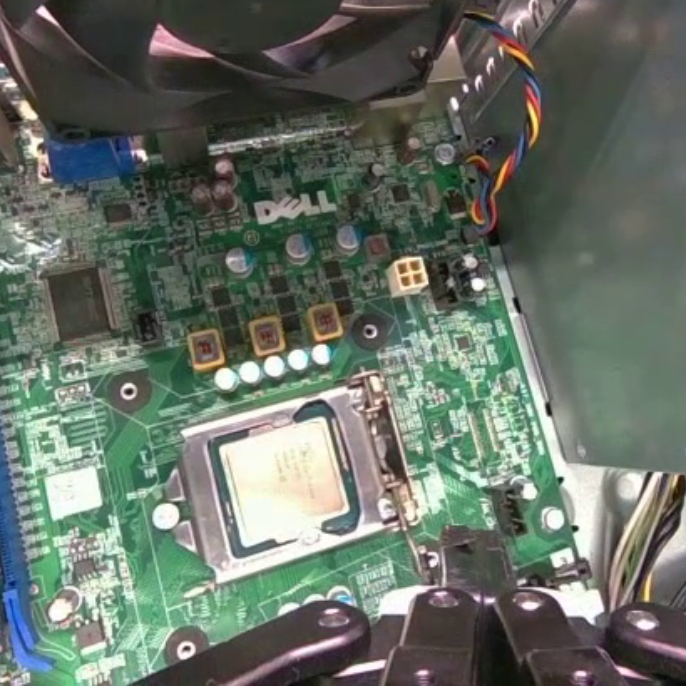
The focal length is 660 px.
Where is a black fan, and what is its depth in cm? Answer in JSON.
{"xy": [163, 4], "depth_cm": 11.9}
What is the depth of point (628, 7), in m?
0.155
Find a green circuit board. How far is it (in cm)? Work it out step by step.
Location: (92, 450)
Endpoints: (9, 432), (506, 303)
Apparent size = √((506 − 9)² + (432 − 303)²) = 513 px
Physical size ≈ 15.9 cm
Distance = focal length × physical size ÷ apparent size = 660 × 15.9 ÷ 513 = 20.5 cm
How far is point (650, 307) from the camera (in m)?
0.174
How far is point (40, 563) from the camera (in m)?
0.181
